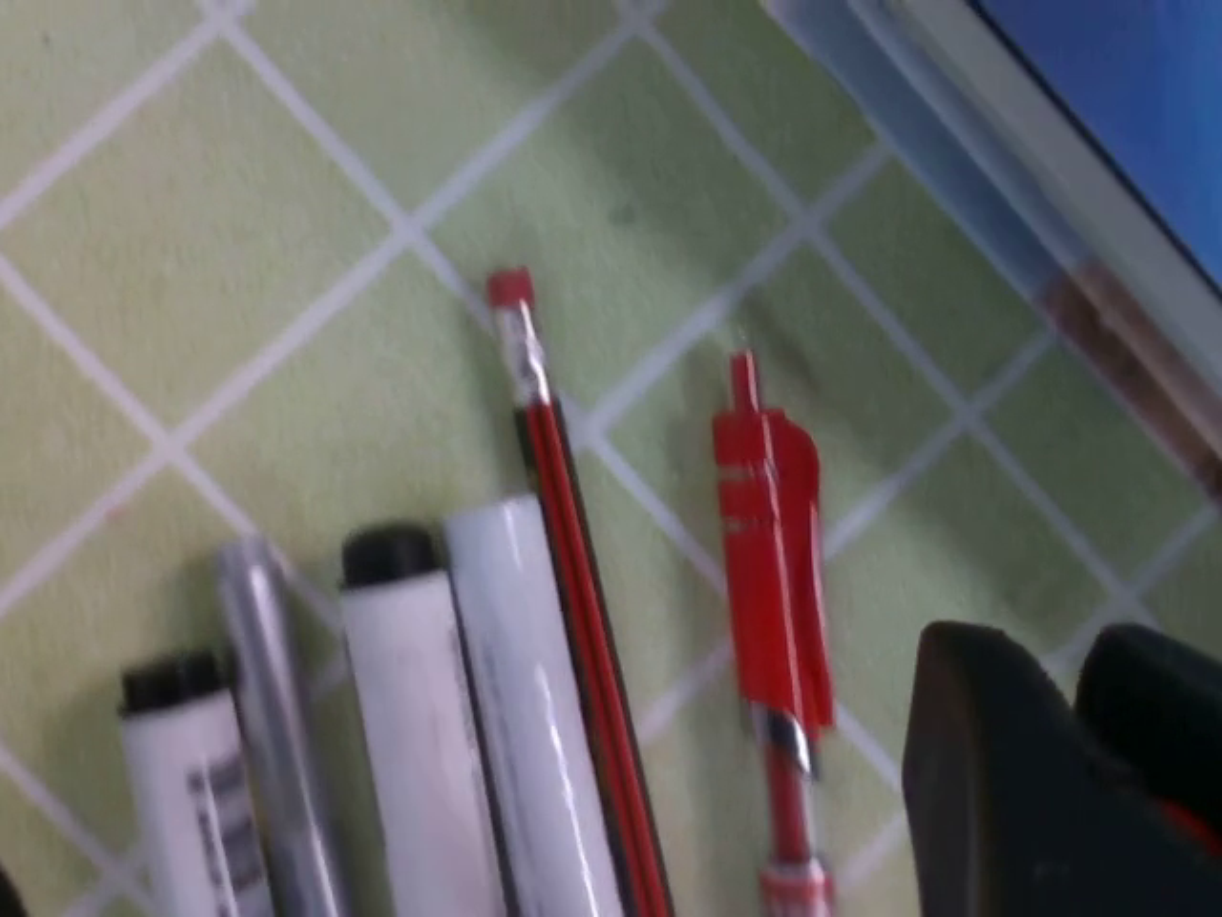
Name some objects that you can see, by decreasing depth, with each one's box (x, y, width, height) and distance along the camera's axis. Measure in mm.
- red pen: [489, 267, 185, 650], 172 mm
- red pen: [712, 352, 122, 565], 169 mm
- silver pen: [218, 537, 133, 380], 162 mm
- white marker: [445, 497, 177, 420], 160 mm
- white marker: [342, 523, 164, 394], 156 mm
- white marker: [120, 651, 155, 266], 156 mm

